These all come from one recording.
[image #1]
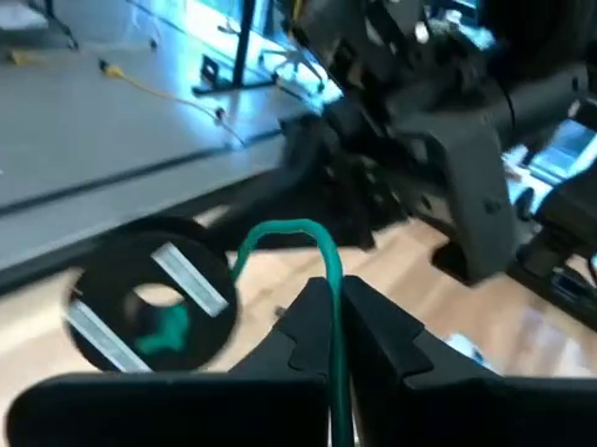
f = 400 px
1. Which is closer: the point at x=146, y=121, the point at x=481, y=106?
The point at x=481, y=106
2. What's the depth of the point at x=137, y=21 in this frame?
Approx. 364 cm
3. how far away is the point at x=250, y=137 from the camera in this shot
Approx. 248 cm
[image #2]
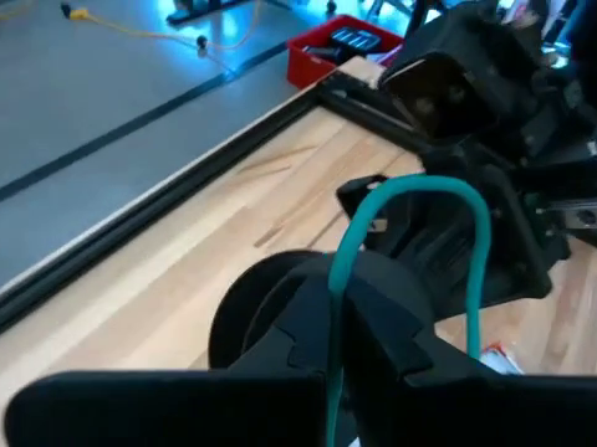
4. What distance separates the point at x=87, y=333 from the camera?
Approx. 34 cm
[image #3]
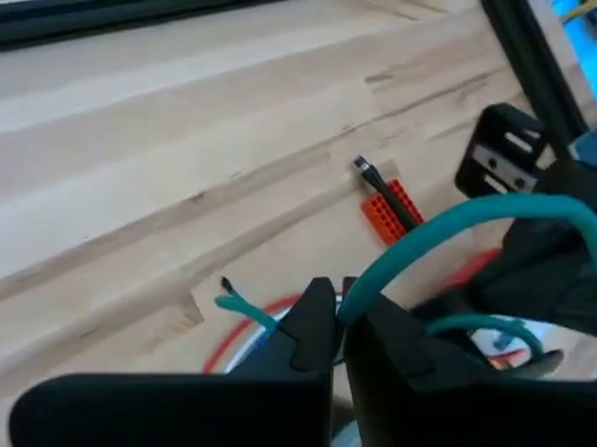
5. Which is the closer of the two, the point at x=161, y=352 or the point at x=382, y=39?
The point at x=161, y=352
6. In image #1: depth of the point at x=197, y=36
Approx. 374 cm
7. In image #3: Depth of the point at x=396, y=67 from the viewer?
Approx. 45 cm
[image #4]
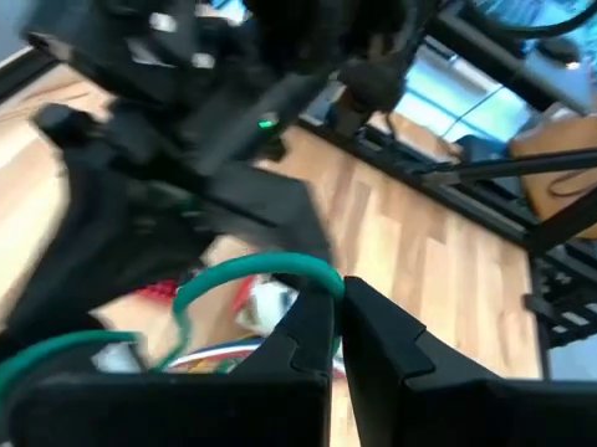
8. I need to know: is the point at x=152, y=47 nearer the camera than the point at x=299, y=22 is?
Yep
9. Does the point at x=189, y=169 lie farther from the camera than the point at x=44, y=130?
Nope
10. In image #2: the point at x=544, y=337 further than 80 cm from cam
Nope
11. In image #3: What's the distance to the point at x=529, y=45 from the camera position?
Approx. 56 cm
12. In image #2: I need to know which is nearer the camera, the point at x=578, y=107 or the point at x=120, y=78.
The point at x=578, y=107
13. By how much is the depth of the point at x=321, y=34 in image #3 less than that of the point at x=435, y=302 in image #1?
10 cm
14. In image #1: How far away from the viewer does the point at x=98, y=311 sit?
Approx. 15 cm
